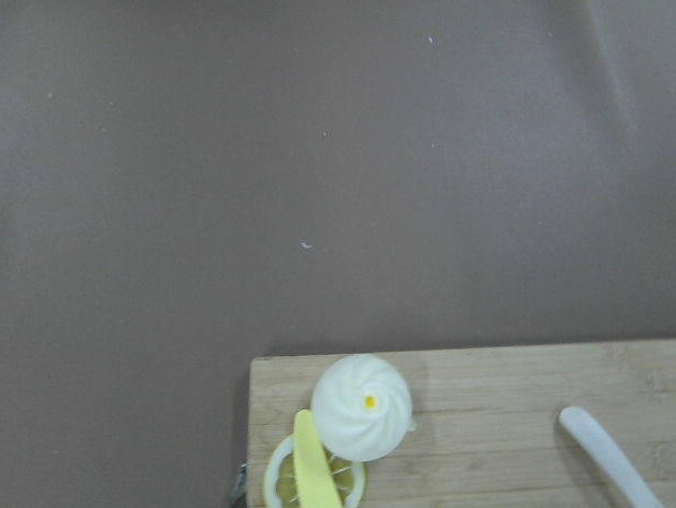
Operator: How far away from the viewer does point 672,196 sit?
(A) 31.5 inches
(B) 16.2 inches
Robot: B
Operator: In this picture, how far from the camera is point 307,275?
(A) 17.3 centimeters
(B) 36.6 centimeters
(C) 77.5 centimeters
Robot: B
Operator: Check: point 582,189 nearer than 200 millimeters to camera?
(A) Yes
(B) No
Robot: B
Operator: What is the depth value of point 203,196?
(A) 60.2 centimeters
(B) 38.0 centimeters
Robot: B
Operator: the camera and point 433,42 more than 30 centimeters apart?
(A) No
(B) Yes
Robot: B
